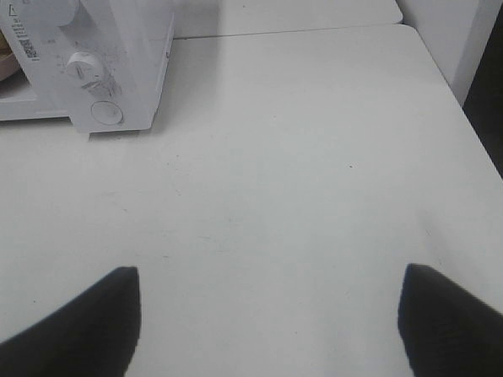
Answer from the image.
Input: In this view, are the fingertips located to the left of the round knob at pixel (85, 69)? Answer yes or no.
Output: no
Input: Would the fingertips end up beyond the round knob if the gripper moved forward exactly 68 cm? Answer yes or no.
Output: yes
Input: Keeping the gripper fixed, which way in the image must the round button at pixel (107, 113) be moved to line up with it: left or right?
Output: right
